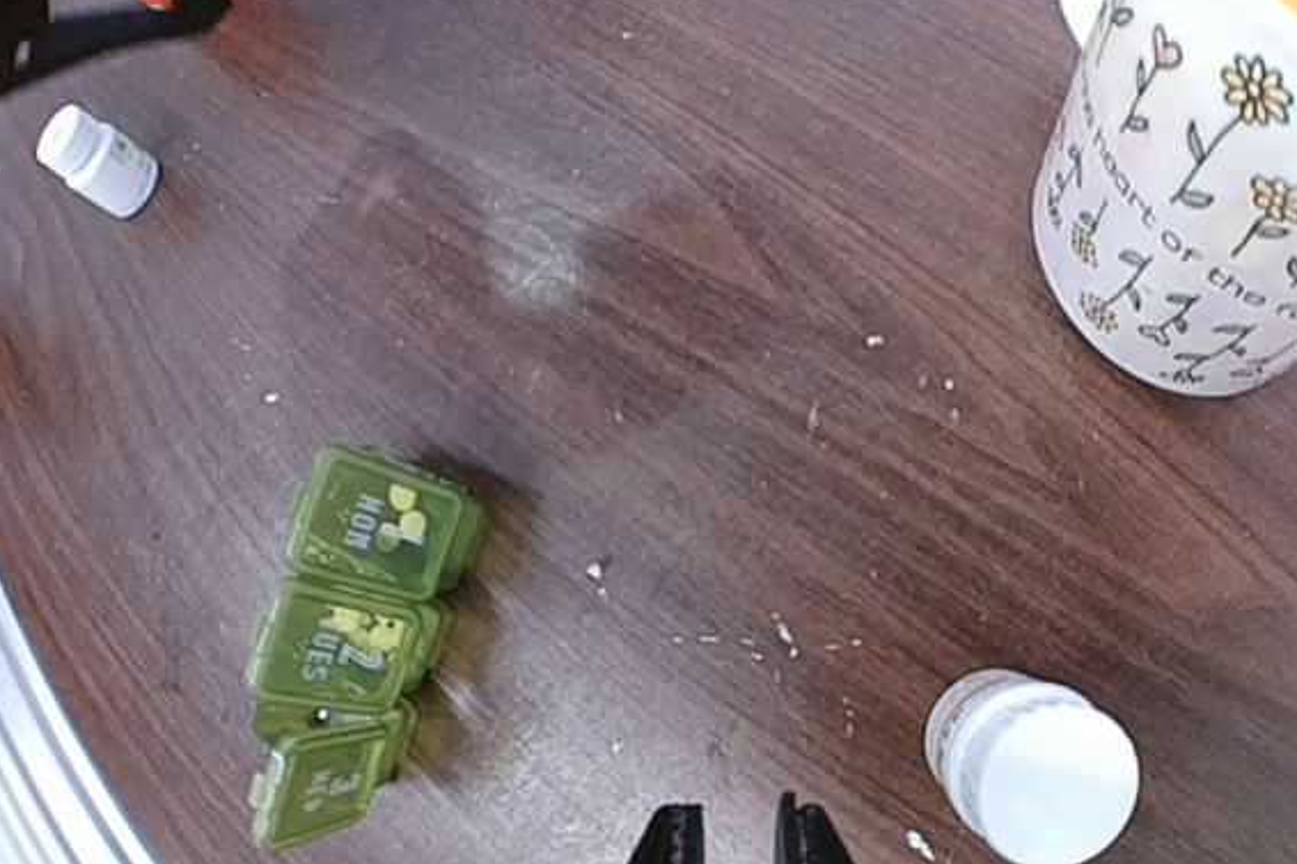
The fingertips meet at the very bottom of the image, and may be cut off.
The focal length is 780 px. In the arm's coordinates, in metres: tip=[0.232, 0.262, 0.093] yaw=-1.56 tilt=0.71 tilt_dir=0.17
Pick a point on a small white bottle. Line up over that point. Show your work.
Small white bottle: pixel (101, 163)
Going straight down, the gripper lands at: (789, 751)
Gap right in the picture ≈ -0.250 m
Gap up in the picture ≈ 0.188 m
Picture right, in the arm's axes = (cos(yaw), sin(yaw)) = (cos(-1.56), sin(-1.56)) = (0.011, -1.000)
Picture up, in the arm's axes = (-sin(yaw), cos(yaw)) = (1.000, 0.011)
Move = gap right * picture right + gap up * picture up = -0.250 * (0.011, -1.000) + 0.188 * (1.000, 0.011) = (0.185, 0.252) m
New position = tip + move = (0.232, 0.262) + (0.185, 0.252) = (0.417, 0.514) m
Length of the move = sqrt(0.185^2 + 0.252^2) = 0.313 m
Lined up before the move (within 0.02 m)? 0.313 >= 0.02, so no
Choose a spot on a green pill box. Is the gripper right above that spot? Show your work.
Green pill box: pixel (381, 528)
Going straight down, the gripper lands at: (789, 751)
Gap right in the picture ≈ -0.083 m
Gap up in the picture ≈ 0.049 m
Picture right, in the arm's axes = (cos(yaw), sin(yaw)) = (cos(-1.56), sin(-1.56)) = (0.011, -1.000)
Picture up, in the arm's axes = (-sin(yaw), cos(yaw)) = (1.000, 0.011)
Move = gap right * picture right + gap up * picture up = -0.083 * (0.011, -1.000) + 0.049 * (1.000, 0.011) = (0.048, 0.084) m
New position = tip + move = (0.232, 0.262) + (0.048, 0.084) = (0.280, 0.346) m
Length of the move = sqrt(0.048^2 + 0.084^2) = 0.097 m
Lined up (within 0.02 m)? 0.097 >= 0.02, so no
